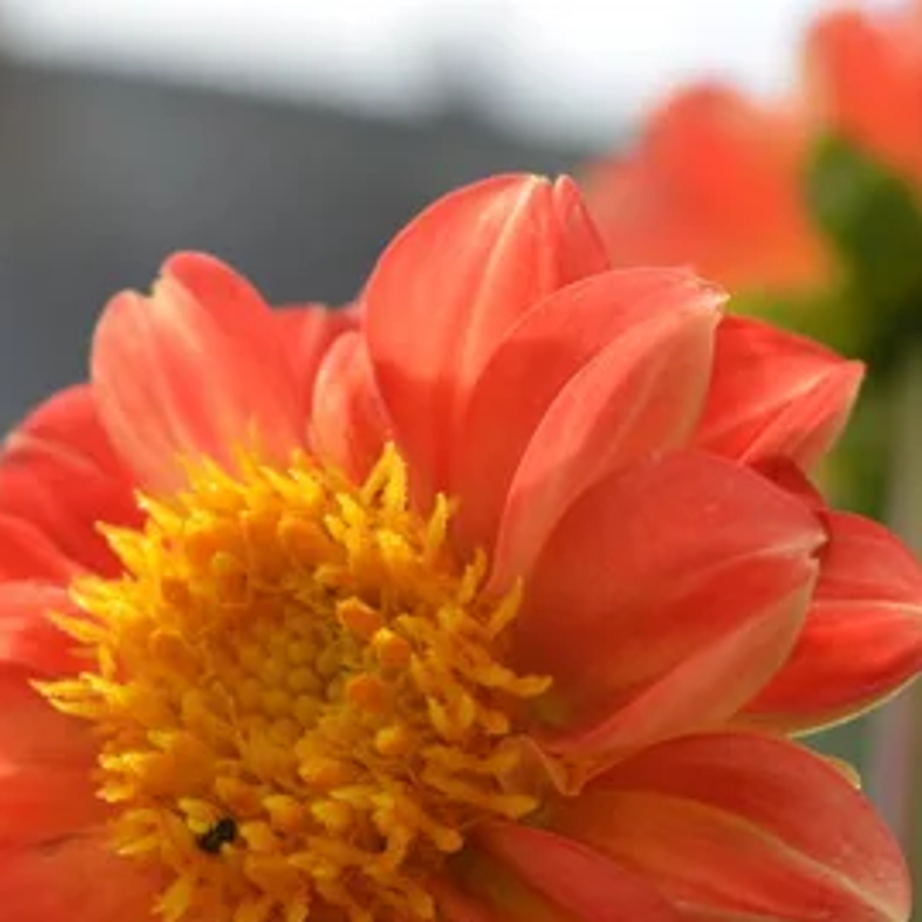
**Question:** Depth reading at the flower disc florets?
**Answer:** 11.1 inches

**Question:** Could you check if the orange petal @ (x=748, y=841) is closer to the camera than 5 inches? Write 1 for yes and 0 for no.
**Answer:** 0

**Question:** distance from camera to point (x=471, y=584)?
**Answer:** 10.7 inches

**Question:** What's the depth of point (x=25, y=522) in this frame?
**Answer:** 10.9 inches

**Question:** Can you tell how far point (x=282, y=848) is from the camera?
**Answer:** 10.6 inches

**Question:** Guess how far point (x=810, y=831) is from the lens.
**Answer:** 9.8 inches

